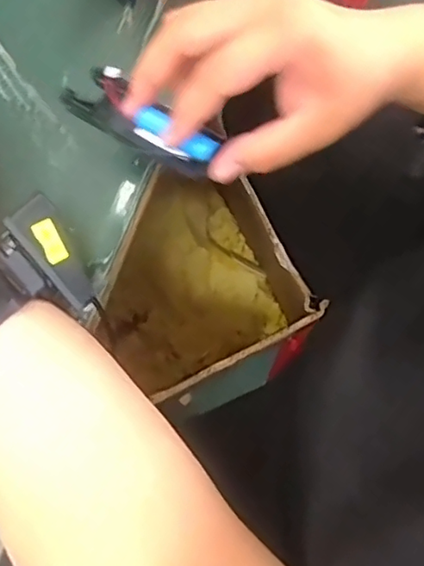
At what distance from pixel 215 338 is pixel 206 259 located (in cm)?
14.2

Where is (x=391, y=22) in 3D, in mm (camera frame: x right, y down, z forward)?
(107, -155, 321)

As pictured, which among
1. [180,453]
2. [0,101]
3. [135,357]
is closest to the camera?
[180,453]

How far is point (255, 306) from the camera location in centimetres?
104.5

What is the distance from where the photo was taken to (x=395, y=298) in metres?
0.411

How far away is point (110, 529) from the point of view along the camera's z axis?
1.003 feet

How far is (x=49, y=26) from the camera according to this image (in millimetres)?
415

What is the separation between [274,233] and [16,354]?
0.323 m

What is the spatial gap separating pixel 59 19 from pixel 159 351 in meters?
0.700

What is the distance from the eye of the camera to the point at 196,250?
103.4cm

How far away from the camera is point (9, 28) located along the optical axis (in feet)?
1.321

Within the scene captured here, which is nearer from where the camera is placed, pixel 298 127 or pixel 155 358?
pixel 298 127

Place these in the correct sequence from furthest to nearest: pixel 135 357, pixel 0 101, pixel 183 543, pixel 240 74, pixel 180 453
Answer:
pixel 135 357 > pixel 0 101 > pixel 180 453 > pixel 183 543 > pixel 240 74

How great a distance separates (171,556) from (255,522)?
9.3cm

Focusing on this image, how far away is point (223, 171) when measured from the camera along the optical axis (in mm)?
309

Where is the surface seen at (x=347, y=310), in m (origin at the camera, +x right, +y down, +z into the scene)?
(0.114, 0.021, 0.486)

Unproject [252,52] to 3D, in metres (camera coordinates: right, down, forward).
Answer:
(0.021, -0.119, 0.279)

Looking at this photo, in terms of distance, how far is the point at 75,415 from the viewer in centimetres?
31.0

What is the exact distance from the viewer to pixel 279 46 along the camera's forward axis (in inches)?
10.87

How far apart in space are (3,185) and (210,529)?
24.9cm

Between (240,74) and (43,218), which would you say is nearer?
(240,74)

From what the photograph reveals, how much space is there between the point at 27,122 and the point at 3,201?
2.35 inches

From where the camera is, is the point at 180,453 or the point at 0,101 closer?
the point at 180,453
